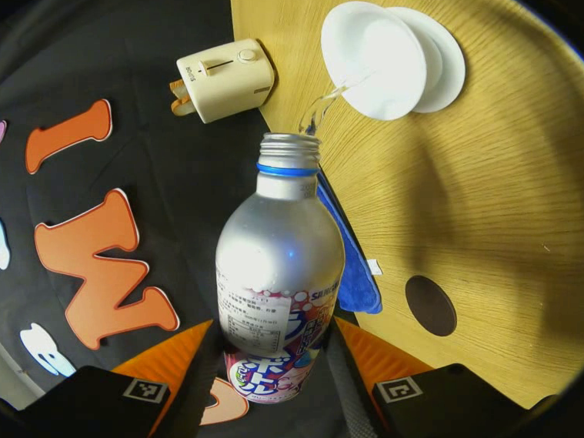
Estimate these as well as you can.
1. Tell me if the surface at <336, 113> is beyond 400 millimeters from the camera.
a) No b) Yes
a) No
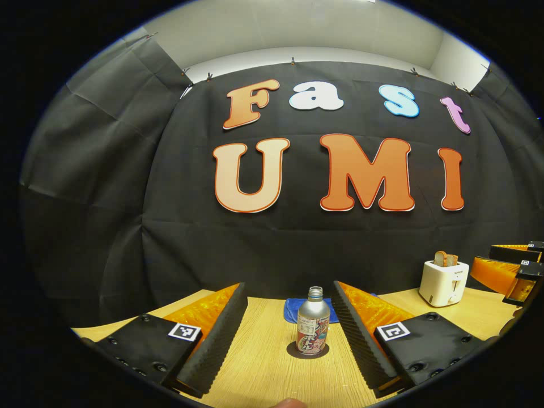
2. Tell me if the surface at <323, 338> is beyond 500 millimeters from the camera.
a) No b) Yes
a) No
